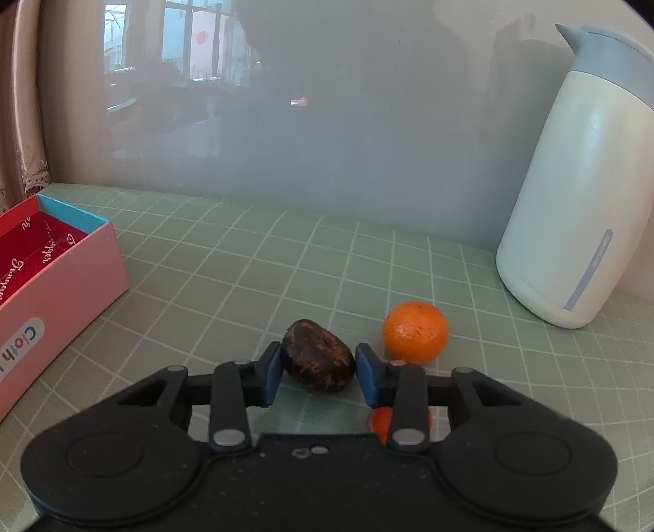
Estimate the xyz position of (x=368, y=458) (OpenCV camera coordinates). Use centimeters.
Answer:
(0.9, 3.5, 5.1)

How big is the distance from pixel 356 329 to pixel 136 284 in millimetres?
173

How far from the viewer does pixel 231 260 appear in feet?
0.810

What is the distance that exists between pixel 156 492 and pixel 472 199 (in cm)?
35.6

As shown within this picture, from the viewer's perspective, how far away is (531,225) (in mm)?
212

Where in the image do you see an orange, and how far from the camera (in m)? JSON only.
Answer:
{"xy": [415, 332], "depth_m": 0.162}

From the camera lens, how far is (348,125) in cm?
29.5

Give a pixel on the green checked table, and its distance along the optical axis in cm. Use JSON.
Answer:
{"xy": [245, 270], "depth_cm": 23.8}

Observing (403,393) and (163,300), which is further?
(163,300)

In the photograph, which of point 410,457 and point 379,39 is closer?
point 410,457

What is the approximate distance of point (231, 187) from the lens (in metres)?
0.369

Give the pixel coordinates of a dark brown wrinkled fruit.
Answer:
[318, 361]

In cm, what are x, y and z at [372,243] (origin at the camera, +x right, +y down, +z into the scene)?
(4.9, -3.3, 28.6)

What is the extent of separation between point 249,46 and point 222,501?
37.5 cm

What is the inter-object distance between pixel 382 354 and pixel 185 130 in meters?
0.356

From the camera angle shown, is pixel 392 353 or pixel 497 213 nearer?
pixel 392 353

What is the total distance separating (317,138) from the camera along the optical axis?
31.1 cm

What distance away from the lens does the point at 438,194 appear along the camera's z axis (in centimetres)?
31.3

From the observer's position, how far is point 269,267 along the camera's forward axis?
244mm

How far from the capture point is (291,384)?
16.5cm
